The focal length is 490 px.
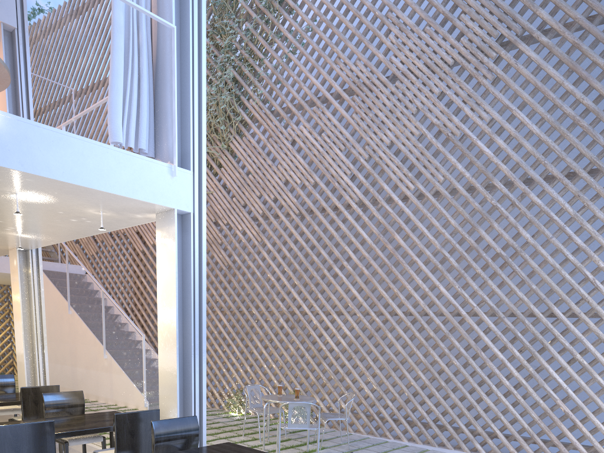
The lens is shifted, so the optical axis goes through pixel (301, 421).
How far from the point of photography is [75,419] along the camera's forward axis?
2.19 m

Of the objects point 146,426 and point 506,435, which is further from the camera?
point 506,435

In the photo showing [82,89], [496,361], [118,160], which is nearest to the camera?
[118,160]

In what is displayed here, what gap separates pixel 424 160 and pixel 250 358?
202cm

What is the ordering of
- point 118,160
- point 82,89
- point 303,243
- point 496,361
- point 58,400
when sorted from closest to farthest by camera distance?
point 118,160 → point 58,400 → point 303,243 → point 496,361 → point 82,89

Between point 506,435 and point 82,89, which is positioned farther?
point 82,89

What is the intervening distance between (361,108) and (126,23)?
1.93 m

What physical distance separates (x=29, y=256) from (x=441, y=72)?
2.94 metres

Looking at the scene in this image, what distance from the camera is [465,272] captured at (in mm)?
3101

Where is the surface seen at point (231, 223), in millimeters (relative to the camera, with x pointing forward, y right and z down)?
(4179, -607, -1708)

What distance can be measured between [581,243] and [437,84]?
137 cm

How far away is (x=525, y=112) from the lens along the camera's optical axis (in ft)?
12.4

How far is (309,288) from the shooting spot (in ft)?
17.9

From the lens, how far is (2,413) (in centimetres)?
286

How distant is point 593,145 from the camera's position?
2668mm

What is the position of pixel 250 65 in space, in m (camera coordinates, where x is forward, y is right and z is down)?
(3.87, -0.41, -2.84)

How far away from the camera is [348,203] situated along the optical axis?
3.59 metres

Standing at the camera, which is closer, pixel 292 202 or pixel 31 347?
pixel 31 347

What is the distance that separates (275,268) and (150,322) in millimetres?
1707

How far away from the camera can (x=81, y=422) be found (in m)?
2.12

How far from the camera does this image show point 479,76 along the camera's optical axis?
290 cm

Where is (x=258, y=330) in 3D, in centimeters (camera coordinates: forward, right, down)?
(415, -37, -78)

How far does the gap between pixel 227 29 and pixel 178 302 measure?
10.0 ft
